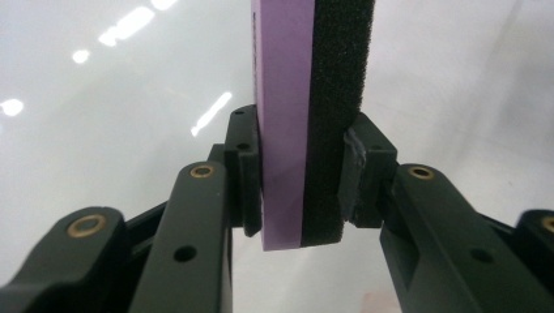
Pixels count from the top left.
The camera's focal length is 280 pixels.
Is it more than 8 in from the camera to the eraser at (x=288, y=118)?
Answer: nope
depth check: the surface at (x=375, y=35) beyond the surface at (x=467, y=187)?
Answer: yep
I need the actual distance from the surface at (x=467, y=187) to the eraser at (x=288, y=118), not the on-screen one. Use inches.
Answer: ~7.4 in
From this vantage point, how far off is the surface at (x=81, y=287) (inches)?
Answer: ~1.9 in
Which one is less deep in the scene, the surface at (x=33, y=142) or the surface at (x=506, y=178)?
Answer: the surface at (x=506, y=178)
